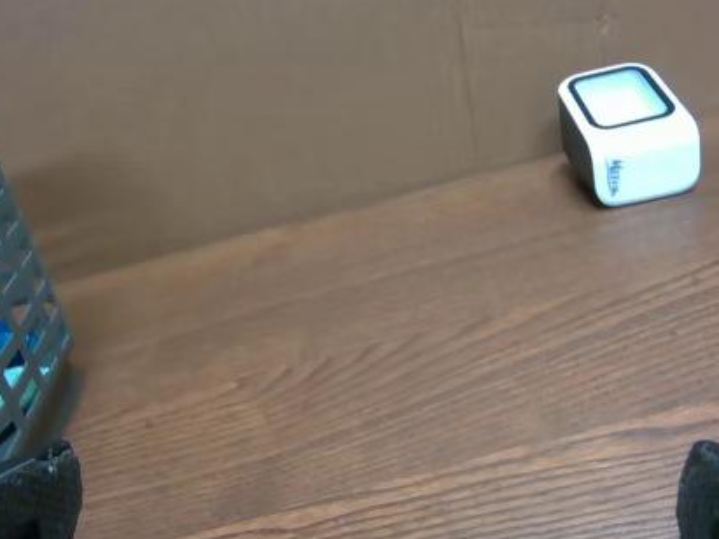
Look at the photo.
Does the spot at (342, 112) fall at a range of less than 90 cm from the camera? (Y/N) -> Y
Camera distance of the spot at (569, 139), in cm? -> 54.1 cm
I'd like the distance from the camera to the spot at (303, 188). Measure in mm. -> 631 mm
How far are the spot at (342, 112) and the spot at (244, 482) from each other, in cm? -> 39.7 cm
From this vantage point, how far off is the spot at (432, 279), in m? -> 0.466 m
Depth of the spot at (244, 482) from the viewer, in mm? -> 326 mm
